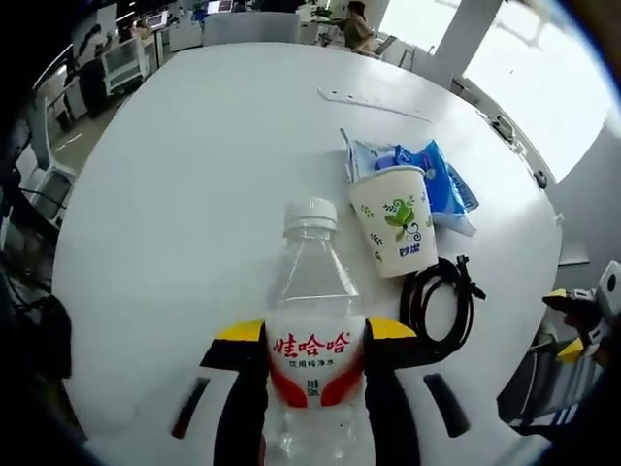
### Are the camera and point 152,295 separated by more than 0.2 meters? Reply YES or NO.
NO

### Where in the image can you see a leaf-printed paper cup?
394,233

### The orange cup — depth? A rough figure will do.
no orange cup visible

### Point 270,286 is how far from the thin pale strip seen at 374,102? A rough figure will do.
about 0.41 meters

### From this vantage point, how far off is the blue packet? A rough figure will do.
about 0.23 meters

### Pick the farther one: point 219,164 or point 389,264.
point 219,164

